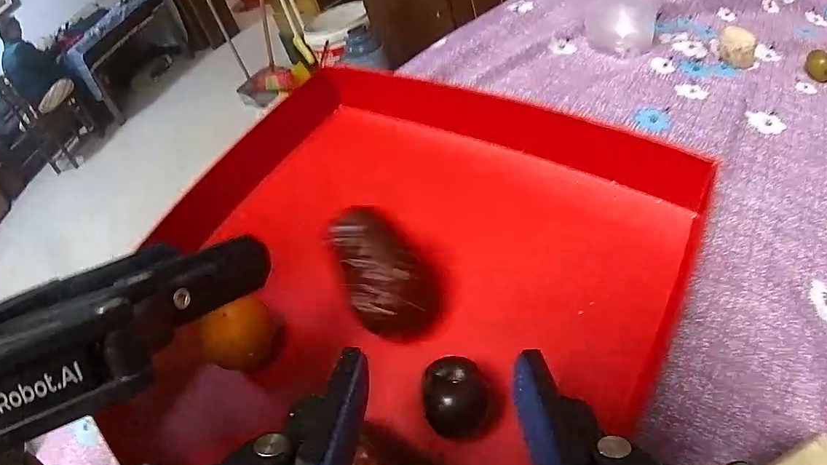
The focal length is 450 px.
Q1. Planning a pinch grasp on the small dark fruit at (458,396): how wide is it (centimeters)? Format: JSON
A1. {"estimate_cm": 2.2}

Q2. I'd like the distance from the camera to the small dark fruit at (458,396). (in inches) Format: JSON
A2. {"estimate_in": 5.4}

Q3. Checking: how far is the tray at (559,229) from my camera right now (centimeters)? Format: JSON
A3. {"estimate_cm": 19.4}

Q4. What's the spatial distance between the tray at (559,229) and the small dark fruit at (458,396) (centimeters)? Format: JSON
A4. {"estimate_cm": 9.3}

